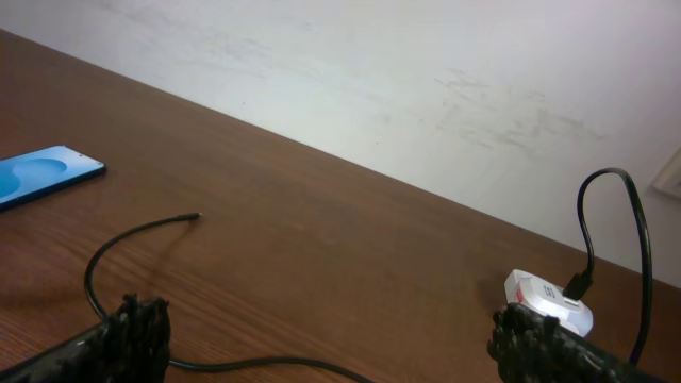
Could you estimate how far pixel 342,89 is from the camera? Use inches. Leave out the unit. 23.6
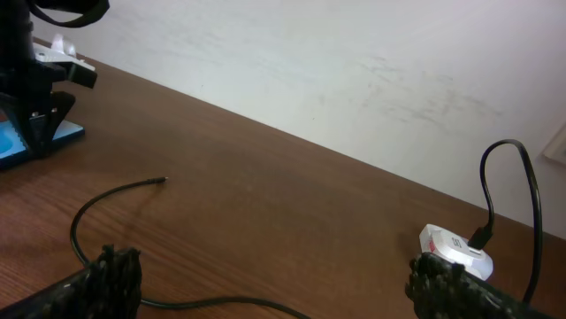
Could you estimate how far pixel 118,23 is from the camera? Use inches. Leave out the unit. 25.9
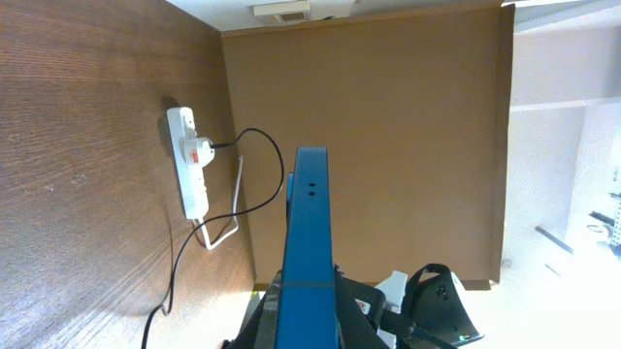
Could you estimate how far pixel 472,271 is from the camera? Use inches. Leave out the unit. 39.2
